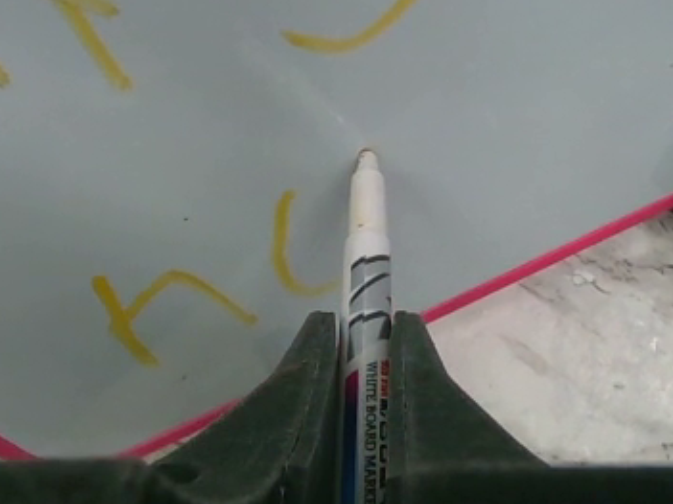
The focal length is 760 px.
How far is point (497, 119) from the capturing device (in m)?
0.186

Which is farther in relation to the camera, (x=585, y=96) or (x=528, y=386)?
(x=528, y=386)

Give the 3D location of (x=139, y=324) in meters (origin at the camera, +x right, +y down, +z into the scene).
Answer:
(-0.051, 0.019, 0.202)

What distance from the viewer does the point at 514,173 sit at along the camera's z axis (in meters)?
0.202

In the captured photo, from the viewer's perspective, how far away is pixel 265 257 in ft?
0.650

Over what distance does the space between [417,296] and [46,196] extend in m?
0.110

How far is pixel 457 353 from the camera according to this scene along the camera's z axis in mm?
256

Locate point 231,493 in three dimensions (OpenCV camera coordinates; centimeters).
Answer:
(-0.9, 2.2, 6.9)

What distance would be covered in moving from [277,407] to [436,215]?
0.117m

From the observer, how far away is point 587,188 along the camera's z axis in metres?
0.216

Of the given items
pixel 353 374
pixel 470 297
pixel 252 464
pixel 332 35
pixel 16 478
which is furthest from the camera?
pixel 470 297

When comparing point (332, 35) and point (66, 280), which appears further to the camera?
point (66, 280)

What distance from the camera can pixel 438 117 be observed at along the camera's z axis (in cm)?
18.0

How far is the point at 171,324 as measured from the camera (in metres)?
0.206

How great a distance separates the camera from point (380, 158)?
0.185 m

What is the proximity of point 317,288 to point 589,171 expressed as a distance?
3.34 inches

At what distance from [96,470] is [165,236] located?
147mm
